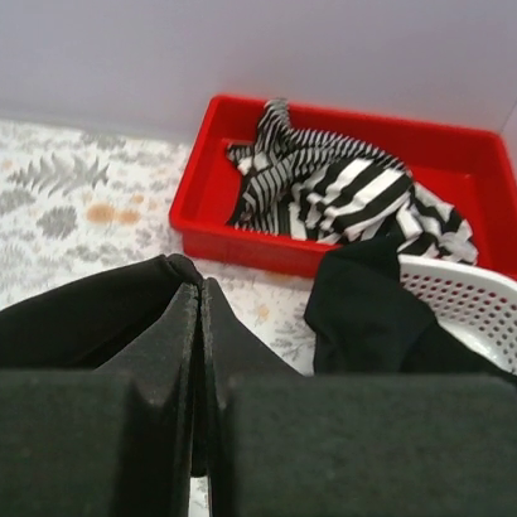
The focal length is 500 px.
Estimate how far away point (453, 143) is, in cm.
74.1
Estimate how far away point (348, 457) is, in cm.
3.0
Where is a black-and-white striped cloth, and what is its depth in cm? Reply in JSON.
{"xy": [344, 188], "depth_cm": 63.9}
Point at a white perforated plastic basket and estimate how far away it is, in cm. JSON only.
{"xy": [507, 346], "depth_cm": 54.0}
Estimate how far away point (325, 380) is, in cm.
3.3
